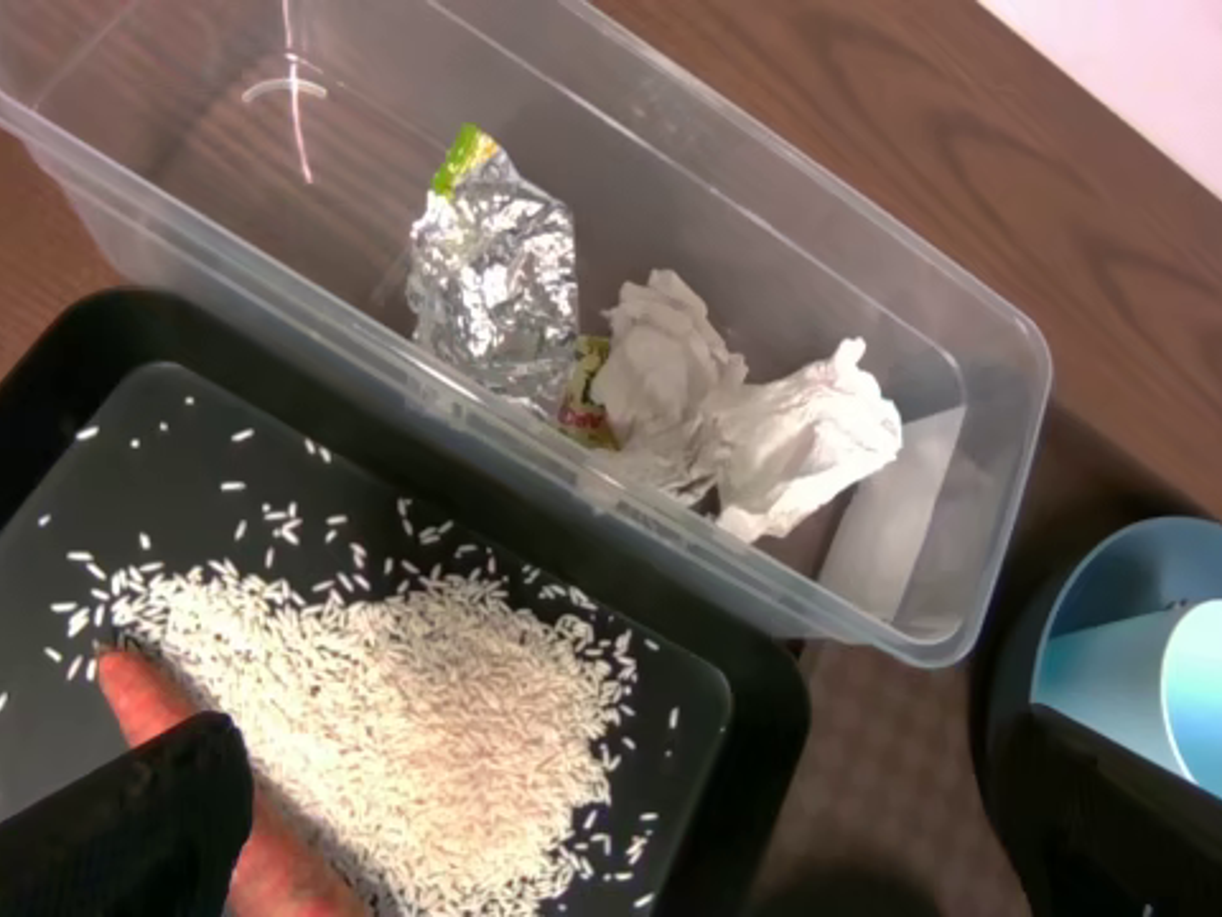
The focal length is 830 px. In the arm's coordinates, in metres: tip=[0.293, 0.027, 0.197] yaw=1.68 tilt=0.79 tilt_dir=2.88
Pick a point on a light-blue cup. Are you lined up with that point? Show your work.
Light-blue cup: pixel (1205, 724)
Going straight down, the gripper lands at: (404, 710)
Gap right in the image ≈ 0.293 m
Gap up in the image ≈ -0.005 m
Image right, in the arm's axes = (cos(yaw), sin(yaw)) = (cos(1.68), sin(1.68)) = (-0.109, 0.994)
Image up, in the arm's axes = (-sin(yaw), cos(yaw)) = (-0.994, -0.109)
Move = gap right * image right + gap up * image up = 0.293 * (-0.109, 0.994) + (-0.005) * (-0.994, -0.109) = (-0.027, 0.292) m
Goal = tip + move = (0.293, 0.027) + (-0.027, 0.292) = (0.266, 0.319) m
Distance to move = sqrt((-0.027)^2 + 0.292^2) = 0.293 m
Lined up (within 0.02 m)? 0.293 >= 0.02, so no
